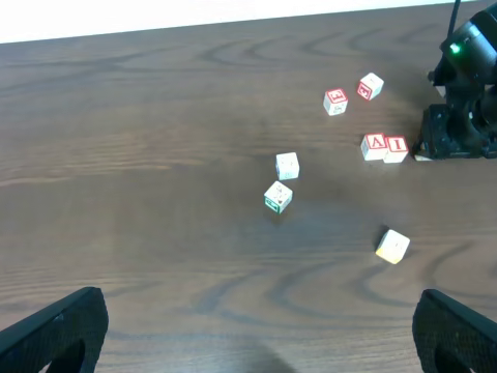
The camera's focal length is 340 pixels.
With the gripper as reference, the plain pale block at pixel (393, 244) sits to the right.
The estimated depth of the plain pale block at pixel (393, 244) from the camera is 18 inches.
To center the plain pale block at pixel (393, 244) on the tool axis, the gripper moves 7 inches to the right and 8 inches down.
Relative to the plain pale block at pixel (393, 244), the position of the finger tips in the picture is lower.
